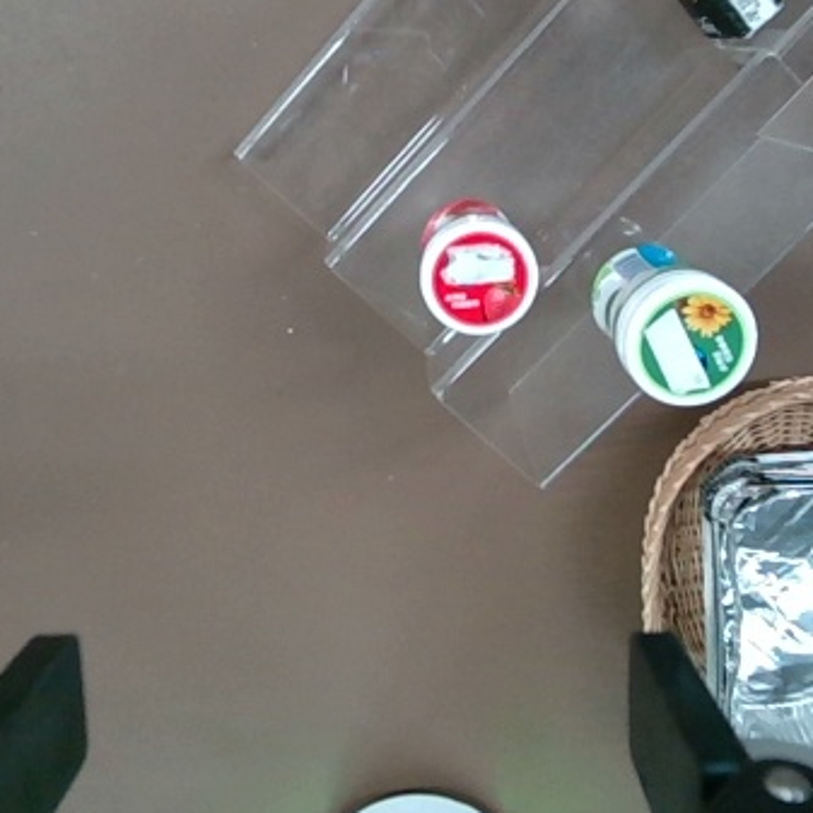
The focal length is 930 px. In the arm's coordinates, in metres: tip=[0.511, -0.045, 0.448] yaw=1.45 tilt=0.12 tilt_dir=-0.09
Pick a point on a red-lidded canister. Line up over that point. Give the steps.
Red-lidded canister: pixel (478, 273)
Where the gripper would land: (400, 250)
Offset right in the picture ≈ 0.038 m
Offset up in the picture ≈ 0.004 m
Picture right, in the arm's axes = (cos(yaw), sin(yaw)) = (cos(1.45), sin(1.45)) = (0.121, 0.993)
Picture up, in the arm's axes = (-sin(yaw), cos(yaw)) = (-0.993, 0.121)
Move = offset right × picture right + offset up × picture up = 0.038 × (0.121, 0.993) + 0.004 × (-0.993, 0.121) = (0.001, 0.038) m
Goal = tip + move = (0.511, -0.045) + (0.001, 0.038) = (0.512, -0.007) m
Distance to move = √(0.001² + 0.038²) = 0.038 m
Lined up before moving (within 0.02 m)? 0.038 ≥ 0.02, so no
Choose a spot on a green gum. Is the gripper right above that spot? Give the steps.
Green gum: pixel (679, 326)
Where the gripper would land: (400, 250)
Offset right in the picture ≈ 0.115 m
Offset up in the picture ≈ -0.007 m
Picture right, in the arm's axes = (cos(yaw), sin(yaw)) = (cos(1.45), sin(1.45)) = (0.121, 0.993)
Picture up, in the arm's axes = (-sin(yaw), cos(yaw)) = (-0.993, 0.121)
Move = offset right × picture right + offset up × picture up = 0.115 × (0.121, 0.993) + (-0.007) × (-0.993, 0.121) = (0.021, 0.113) m
Goal = tip + move = (0.511, -0.045) + (0.021, 0.113) = (0.532, 0.068) m
Distance to move = √(0.021² + 0.113²) = 0.115 m
Lined up (within 0.02 m)? 0.115 ≥ 0.02, so no
